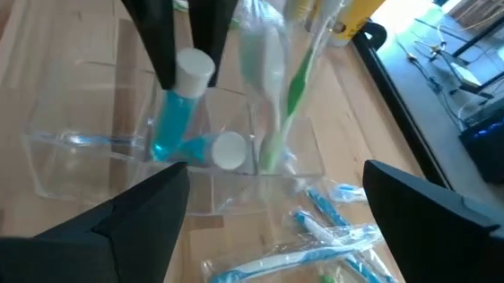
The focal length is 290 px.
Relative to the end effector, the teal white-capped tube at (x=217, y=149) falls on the left.
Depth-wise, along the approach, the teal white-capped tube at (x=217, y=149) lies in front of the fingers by 5 centimeters.
